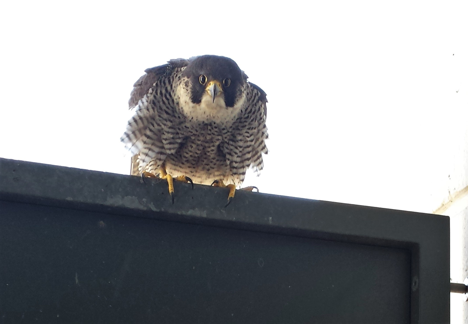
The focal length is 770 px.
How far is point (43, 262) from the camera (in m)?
0.567
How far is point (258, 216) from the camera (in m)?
0.580
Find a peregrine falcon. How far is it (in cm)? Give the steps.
Pixel: (197, 122)
Opposite edges: (131, 118), (266, 128)
Size in pixels = sqrt((266 - 131)^2 + (128 - 118)^2) = 135 px
Real size: about 14.5 cm
Distance from the camera = focal length * real size / size in pixels = 770 * 14.5 / 135 = 82.7 cm
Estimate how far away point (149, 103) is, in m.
0.809
